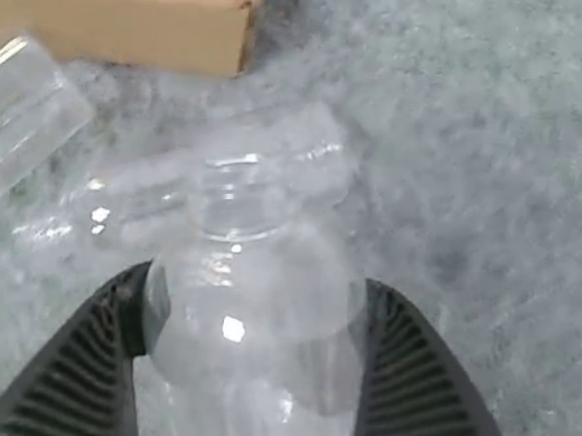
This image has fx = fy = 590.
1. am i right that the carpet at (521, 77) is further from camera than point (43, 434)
yes
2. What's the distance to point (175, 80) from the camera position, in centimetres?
24.1 centimetres
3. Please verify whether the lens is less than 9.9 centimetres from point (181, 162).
no
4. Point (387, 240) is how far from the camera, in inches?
9.4 inches
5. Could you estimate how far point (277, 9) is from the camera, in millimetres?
257 millimetres
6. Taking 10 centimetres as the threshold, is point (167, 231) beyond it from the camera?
yes
